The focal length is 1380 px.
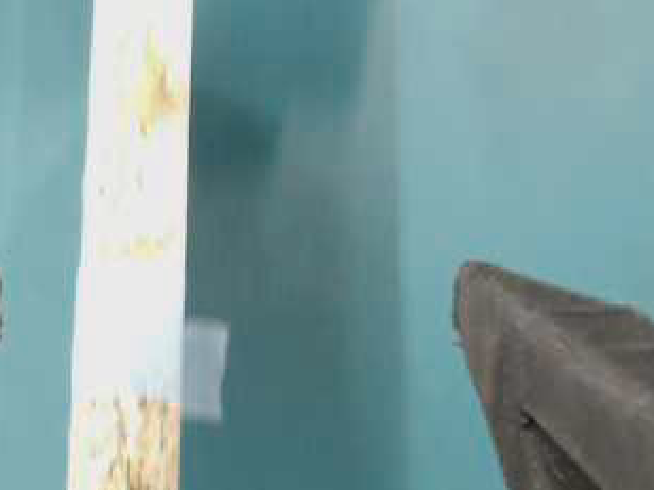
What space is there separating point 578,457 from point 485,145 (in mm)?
169

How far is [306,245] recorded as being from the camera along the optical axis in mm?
271

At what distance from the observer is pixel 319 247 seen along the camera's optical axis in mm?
271

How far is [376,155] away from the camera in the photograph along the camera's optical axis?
0.918 feet

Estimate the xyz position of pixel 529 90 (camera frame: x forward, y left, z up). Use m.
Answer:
(0.290, -0.042, 0.032)

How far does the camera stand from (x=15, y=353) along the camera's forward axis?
0.256 m

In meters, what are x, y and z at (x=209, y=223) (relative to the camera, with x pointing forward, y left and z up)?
(0.270, 0.023, 0.004)

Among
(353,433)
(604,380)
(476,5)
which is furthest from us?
(476,5)

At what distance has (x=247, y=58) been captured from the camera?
11.25 inches

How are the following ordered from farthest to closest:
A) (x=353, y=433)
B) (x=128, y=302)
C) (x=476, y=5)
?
1. (x=476, y=5)
2. (x=353, y=433)
3. (x=128, y=302)

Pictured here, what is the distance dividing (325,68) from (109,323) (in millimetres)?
104

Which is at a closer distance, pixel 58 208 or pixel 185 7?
pixel 185 7

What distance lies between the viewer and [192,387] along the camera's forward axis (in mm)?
253

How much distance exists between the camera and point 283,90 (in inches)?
11.16

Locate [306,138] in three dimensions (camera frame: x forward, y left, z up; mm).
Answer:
(280, 4, 21)

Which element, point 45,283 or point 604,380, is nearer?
point 604,380

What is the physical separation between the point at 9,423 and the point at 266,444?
0.156ft

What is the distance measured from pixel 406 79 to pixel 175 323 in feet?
0.345

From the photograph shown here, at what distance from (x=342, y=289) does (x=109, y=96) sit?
74mm

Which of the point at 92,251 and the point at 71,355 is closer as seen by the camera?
the point at 92,251

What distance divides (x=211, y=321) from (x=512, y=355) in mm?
130

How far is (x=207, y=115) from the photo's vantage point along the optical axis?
280mm

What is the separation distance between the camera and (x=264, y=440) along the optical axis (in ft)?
0.833
